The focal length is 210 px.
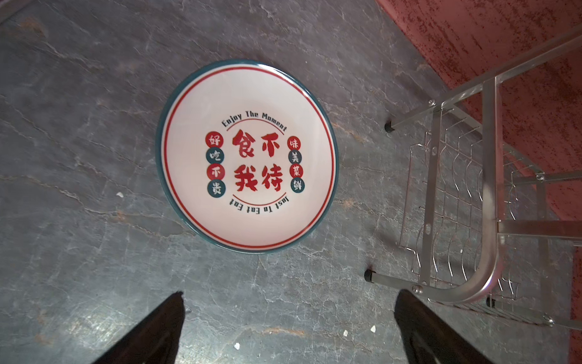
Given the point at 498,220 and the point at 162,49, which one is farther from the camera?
the point at 162,49

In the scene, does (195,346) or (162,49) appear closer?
(195,346)

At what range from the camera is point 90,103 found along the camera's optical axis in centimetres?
20.7

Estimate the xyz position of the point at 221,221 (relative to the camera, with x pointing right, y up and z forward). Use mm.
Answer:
(-71, -38, 218)

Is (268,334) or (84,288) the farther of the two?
(268,334)

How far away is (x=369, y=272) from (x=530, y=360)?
474 millimetres

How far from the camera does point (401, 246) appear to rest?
13.62 inches

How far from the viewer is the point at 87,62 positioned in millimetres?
210

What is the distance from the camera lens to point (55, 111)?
7.71 inches

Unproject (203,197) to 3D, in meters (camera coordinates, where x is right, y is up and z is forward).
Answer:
(-0.089, -0.014, 0.219)

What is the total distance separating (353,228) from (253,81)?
0.750 ft

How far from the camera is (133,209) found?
210mm

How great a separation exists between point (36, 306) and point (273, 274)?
0.206 m

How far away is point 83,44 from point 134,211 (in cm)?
16.4

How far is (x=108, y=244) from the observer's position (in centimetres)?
19.9

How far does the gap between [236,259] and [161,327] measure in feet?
0.551

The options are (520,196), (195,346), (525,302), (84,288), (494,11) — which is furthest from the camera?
(520,196)

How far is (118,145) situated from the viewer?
212 millimetres

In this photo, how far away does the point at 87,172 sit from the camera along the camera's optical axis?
19.9 centimetres

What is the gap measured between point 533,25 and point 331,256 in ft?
1.581

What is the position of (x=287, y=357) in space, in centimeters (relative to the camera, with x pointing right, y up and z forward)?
(-0.4, -19.3, 25.1)

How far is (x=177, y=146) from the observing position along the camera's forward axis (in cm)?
21.1

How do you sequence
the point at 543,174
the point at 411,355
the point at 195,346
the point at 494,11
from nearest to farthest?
the point at 411,355 < the point at 195,346 < the point at 494,11 < the point at 543,174
